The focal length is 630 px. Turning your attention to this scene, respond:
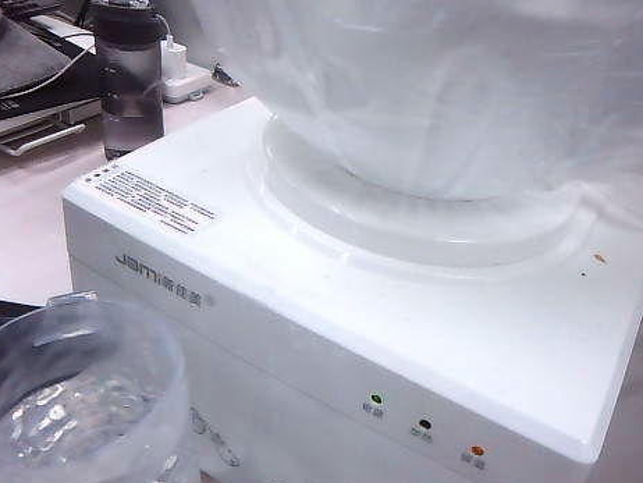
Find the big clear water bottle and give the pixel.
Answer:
(461, 48)

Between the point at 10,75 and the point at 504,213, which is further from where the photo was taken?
the point at 10,75

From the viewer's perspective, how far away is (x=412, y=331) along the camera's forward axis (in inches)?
11.12

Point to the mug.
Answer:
(73,451)

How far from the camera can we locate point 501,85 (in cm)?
24.3

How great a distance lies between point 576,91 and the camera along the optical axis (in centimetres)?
24.7

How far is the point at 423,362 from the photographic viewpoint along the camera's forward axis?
269 millimetres

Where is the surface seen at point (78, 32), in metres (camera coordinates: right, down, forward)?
(-0.344, -0.296, 0.913)

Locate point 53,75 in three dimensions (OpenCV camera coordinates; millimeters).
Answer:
(-315, -195, 757)

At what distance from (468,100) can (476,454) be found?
0.478 ft

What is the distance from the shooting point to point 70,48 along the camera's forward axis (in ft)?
2.773

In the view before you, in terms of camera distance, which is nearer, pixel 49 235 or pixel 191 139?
pixel 191 139

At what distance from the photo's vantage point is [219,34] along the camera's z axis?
301mm

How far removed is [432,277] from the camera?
1.028ft

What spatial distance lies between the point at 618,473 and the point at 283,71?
0.524 metres

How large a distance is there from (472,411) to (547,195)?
0.144 metres

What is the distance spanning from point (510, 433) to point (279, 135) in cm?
20.9

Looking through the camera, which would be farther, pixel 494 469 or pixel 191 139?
pixel 191 139

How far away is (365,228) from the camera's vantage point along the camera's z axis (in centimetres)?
32.0
